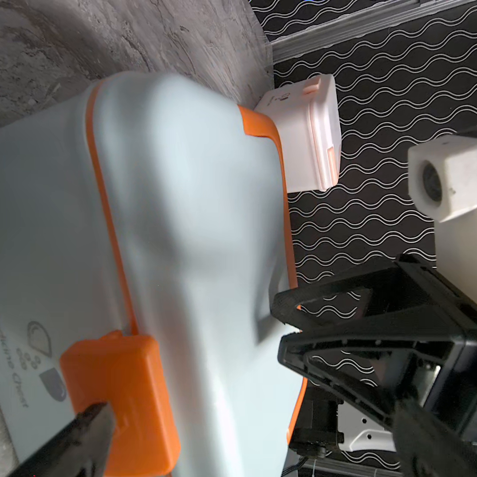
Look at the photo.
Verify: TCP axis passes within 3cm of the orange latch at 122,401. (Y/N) N
